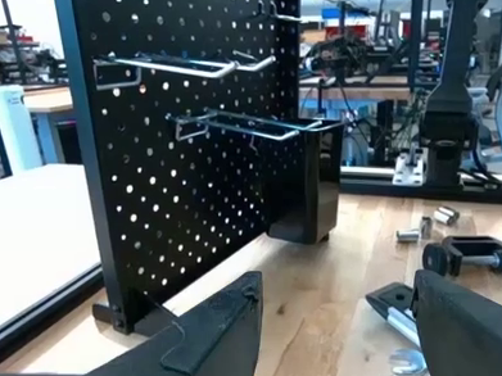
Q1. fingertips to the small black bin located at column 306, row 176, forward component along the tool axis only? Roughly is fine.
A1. 14 inches

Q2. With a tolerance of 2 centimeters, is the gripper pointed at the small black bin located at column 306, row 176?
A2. no

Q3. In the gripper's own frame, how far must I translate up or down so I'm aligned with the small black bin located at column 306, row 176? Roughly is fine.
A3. down 2 inches

